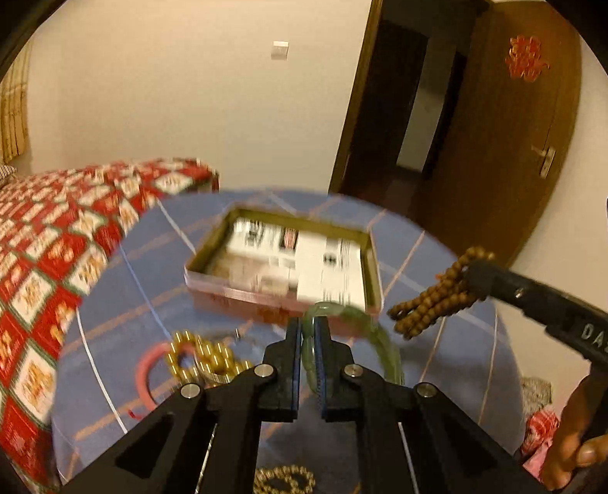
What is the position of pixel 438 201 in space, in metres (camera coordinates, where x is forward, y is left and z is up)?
(1.549, -0.991, 0.352)

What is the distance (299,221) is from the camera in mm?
332

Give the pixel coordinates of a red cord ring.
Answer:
(144, 375)

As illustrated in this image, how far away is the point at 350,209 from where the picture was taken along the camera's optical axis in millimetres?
447

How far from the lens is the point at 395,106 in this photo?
8.002ft

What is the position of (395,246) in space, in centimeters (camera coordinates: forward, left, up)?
(37.6, -15.2, 0.2)

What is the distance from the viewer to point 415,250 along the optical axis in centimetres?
37.4

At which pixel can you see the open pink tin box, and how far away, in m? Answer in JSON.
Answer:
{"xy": [263, 300], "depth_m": 0.213}

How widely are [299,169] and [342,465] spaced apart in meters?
1.47

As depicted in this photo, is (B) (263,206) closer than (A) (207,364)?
No

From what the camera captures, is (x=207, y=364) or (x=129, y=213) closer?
(x=207, y=364)

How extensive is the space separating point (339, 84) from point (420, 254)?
1.19m

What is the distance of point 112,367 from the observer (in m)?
0.14

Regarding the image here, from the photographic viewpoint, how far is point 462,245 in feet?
3.99

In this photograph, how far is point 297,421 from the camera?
0.16 metres

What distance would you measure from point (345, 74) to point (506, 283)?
54.92 inches

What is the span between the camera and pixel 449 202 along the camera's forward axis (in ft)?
4.58

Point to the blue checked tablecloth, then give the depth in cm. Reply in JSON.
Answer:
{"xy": [108, 324], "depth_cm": 17.7}

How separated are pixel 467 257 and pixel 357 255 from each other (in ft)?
0.72

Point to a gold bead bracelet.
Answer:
(197, 355)

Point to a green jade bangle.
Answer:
(384, 343)
